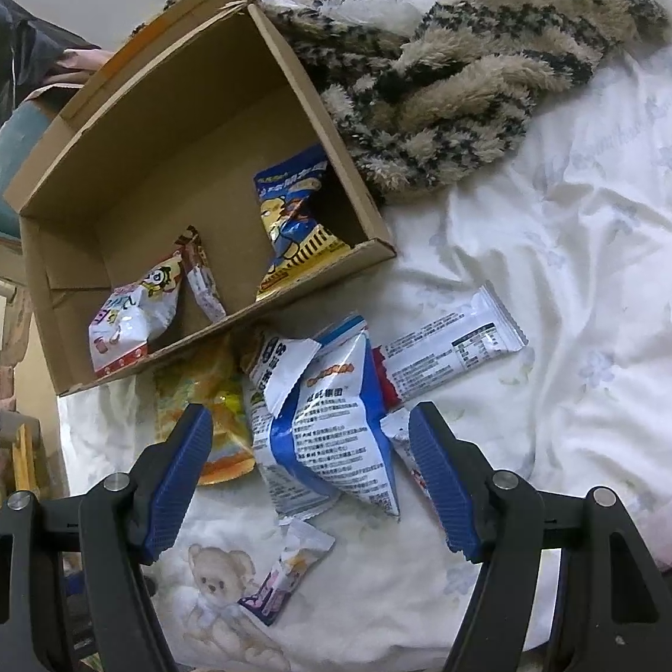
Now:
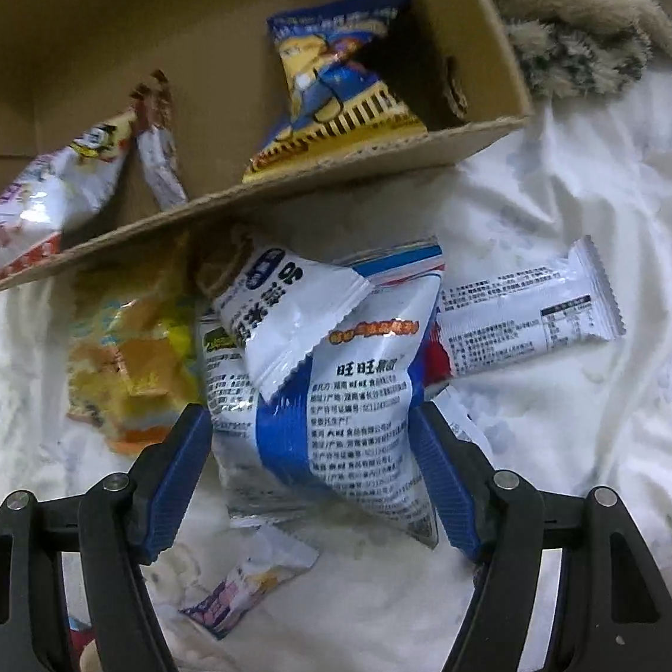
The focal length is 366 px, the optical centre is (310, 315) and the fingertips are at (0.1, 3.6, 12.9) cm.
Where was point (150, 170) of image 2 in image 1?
[199, 296]
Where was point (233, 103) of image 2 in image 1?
[244, 243]
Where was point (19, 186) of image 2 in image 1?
[107, 311]
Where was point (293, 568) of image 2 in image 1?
[316, 551]
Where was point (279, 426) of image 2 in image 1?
[281, 436]
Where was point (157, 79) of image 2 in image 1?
[191, 231]
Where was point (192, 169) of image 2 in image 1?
[225, 291]
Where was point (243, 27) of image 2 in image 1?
[239, 183]
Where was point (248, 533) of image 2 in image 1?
[285, 529]
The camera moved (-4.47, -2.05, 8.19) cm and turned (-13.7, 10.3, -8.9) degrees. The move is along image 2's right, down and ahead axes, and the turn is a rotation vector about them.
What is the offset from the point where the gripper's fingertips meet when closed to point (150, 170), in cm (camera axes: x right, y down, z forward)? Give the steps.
In image 1: (199, 296)
Lens distortion: too large to triangulate
Estimated depth ≈ 17.1 cm
Right of the camera ≈ -8.5 cm
Down from the camera ≈ -7.7 cm
Offset = (right, down, depth) − fingertips = (-8.5, -7.7, 17.1) − (0.1, 3.6, 12.9) = (-8.6, -11.3, 4.2) cm
Would the fingertips close on that exact spot? no
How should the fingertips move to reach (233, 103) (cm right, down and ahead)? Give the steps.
In image 1: (244, 243)
Lens distortion: too large to triangulate
Estimated depth ≈ 16.8 cm
Right of the camera ≈ -4.1 cm
Down from the camera ≈ -11.2 cm
Offset = (right, down, depth) − fingertips = (-4.1, -11.2, 16.8) − (0.1, 3.6, 12.9) = (-4.2, -14.8, 3.9) cm
Would the fingertips close on that exact spot? no
